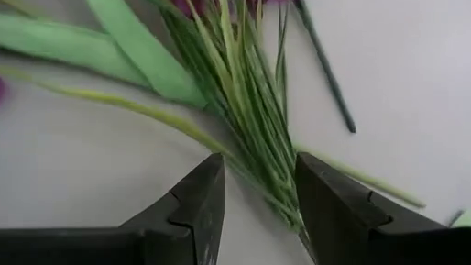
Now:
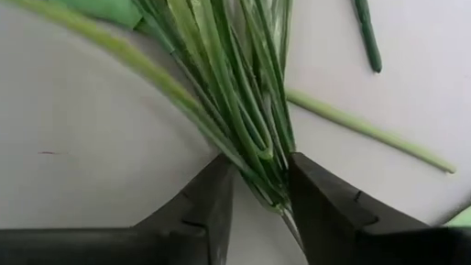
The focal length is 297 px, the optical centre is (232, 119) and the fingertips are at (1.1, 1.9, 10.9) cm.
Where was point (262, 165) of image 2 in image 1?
[283, 193]
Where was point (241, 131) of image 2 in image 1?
[267, 166]
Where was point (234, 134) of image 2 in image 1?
[262, 169]
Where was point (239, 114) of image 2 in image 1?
[265, 154]
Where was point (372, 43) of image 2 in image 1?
[346, 112]
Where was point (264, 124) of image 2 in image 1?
[282, 161]
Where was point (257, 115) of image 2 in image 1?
[278, 155]
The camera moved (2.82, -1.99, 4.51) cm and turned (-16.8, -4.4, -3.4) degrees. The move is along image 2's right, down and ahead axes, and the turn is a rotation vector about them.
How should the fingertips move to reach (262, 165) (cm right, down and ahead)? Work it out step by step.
Match in image 1: (283, 193)
Lens distortion: small
Without the rotation = (283, 193) rotated by (16.8, 4.4, 3.4) degrees = (303, 108)
Disparity in y = 108 - 165 = -57 px
Pixels from centre = 108 - 119 = -11 px
Depth = (focal length * move down - pixels from centre * move ahead) / disparity = (297 * (-1.99) - (-11) * 4.51) / (-57) = (-591.03 - (-49.61)) / (-57) = -541.42 / (-57) = 9.5 cm
Right of the camera = (x - centre x) * depth / focal length = (262 - 232) * 9.5 / 297 = 1.0 cm
Down from the camera = (y - centre y) * depth / focal length = (165 - 119) * 9.5 / 297 = 1.5 cm
Offset = (right, down, depth) - fingertips = (1.0, 1.5, 9.5) - (1.1, 1.9, 10.9) = (-0.1, -0.4, -1.4) cm
Would closing now pinch that exact spot? yes
